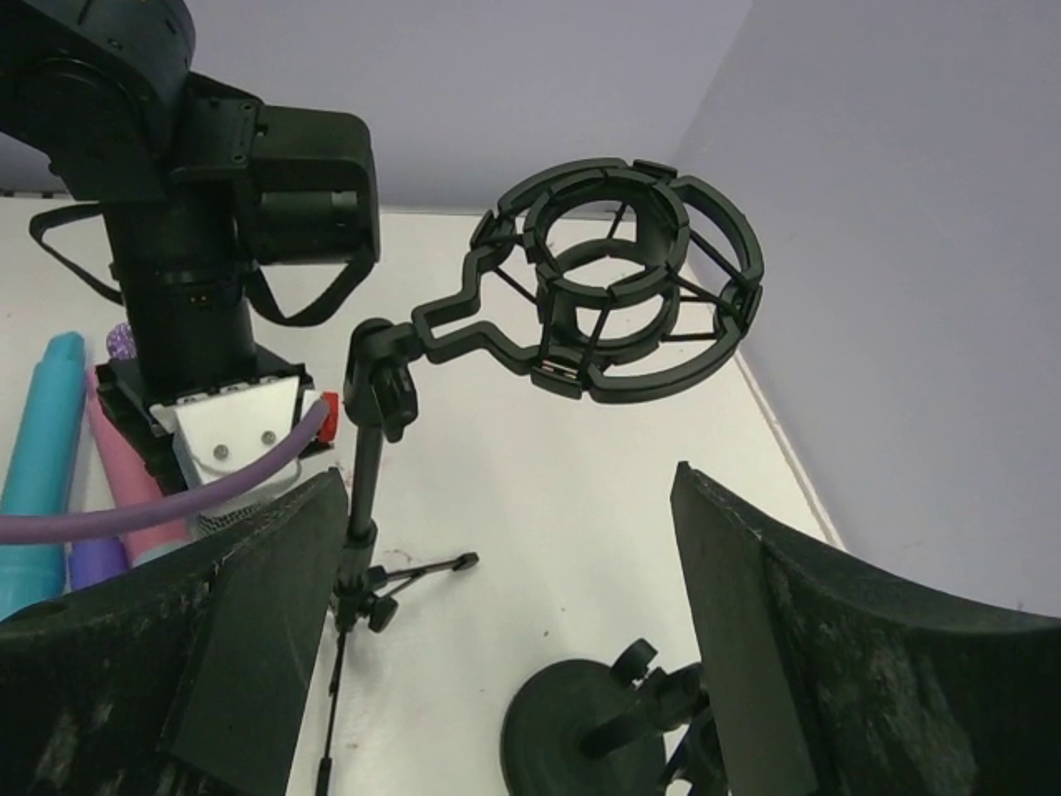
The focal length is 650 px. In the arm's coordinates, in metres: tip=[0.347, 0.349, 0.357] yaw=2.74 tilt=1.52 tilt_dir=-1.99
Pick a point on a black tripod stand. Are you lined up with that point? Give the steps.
Black tripod stand: at (382, 405)
Going straight down, the gripper lands at: (364, 742)
Error right in the image ~ -0.028 m, ignoring height (the point only appears right of the landing spot because of the viewpoint)
Error up in the image ~ 0.047 m
Image right, in the arm's axes = (cos(yaw), sin(yaw)) = (cos(2.74), sin(2.74)) = (-0.920, 0.391)
Image up, in the arm's axes = (-sin(yaw), cos(yaw)) = (-0.391, -0.920)
Move = error right * image right + error up * image up = -0.028 * (-0.920, 0.391) + 0.047 * (-0.391, -0.920) = (0.007, -0.054) m
Target = tip + move = (0.347, 0.349) + (0.007, -0.054) = (0.354, 0.295) m
Length of the move = sqrt(0.007**2 + (-0.054)**2) = 0.054 m
Lined up (within 0.02 m)? 0.054 >= 0.02, so no
